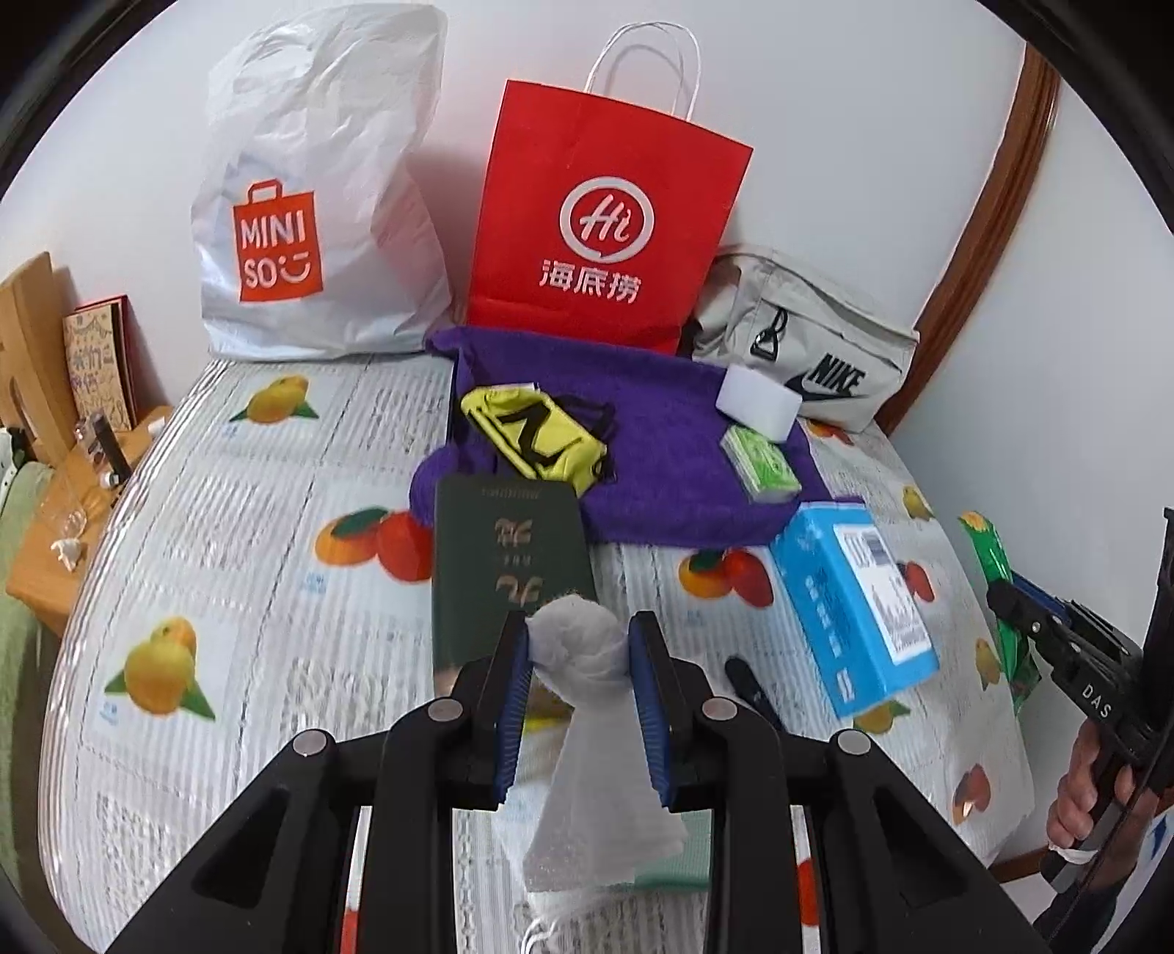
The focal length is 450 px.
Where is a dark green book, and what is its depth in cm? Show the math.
Pixel: (511, 544)
Opposite edges: (433, 582), (593, 582)
Size in the image = 593 - 433 = 160 px
Real size: about 7.6 cm
Depth = focal length * real size / size in the image = 450 * 7.6 / 160 = 21.4 cm
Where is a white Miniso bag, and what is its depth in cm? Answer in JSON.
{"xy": [312, 227], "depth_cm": 23.7}
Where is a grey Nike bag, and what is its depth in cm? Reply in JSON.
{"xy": [768, 312], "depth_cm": 44.0}
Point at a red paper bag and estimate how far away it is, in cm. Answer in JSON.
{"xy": [609, 200], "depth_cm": 32.9}
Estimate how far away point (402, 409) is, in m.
0.346
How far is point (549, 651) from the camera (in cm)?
12.0
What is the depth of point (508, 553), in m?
0.212
